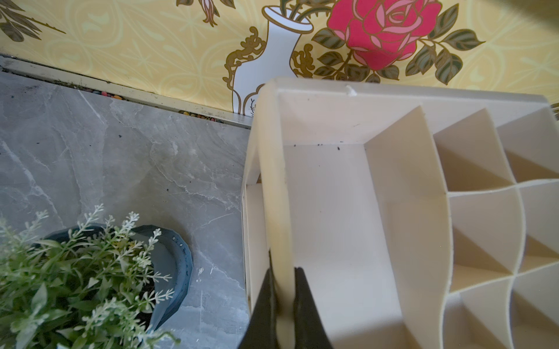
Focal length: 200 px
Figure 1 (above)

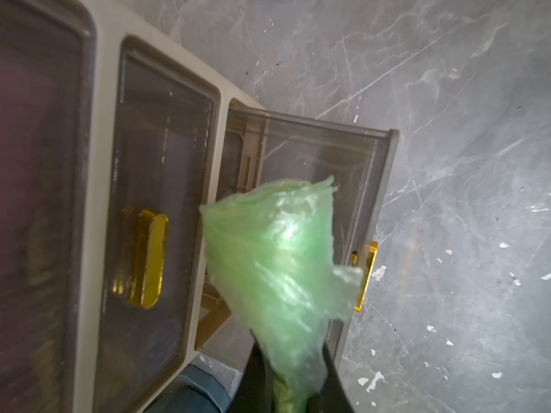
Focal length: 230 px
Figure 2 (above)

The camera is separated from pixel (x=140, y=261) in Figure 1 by 0.166 m.
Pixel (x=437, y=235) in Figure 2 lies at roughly 0.189 m from the camera.
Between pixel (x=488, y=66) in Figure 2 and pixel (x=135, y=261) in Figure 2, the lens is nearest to pixel (x=135, y=261) in Figure 2.
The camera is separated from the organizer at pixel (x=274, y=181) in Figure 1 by 0.089 m.
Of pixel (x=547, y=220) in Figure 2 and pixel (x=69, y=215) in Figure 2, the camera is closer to pixel (x=69, y=215) in Figure 2.
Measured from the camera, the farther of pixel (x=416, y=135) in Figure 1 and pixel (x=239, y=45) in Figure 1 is pixel (x=239, y=45) in Figure 1.
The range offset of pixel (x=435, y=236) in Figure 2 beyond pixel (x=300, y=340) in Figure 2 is 0.117 m.
